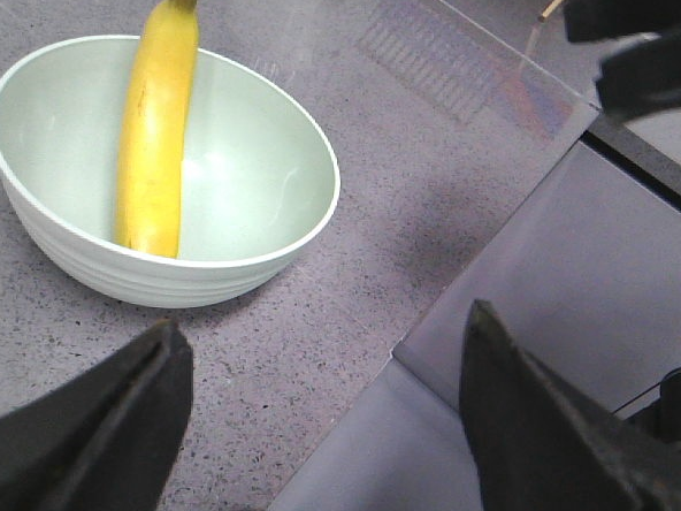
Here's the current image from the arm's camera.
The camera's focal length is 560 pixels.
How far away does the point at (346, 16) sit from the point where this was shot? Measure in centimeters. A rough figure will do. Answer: 75 centimeters.
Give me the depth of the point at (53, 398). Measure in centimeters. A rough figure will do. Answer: 8 centimeters.
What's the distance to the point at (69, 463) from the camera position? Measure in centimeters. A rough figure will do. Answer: 7 centimeters.
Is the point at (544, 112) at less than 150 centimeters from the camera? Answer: Yes.
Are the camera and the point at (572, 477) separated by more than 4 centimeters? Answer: Yes.
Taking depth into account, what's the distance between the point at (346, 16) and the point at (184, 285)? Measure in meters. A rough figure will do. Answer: 0.58 meters.
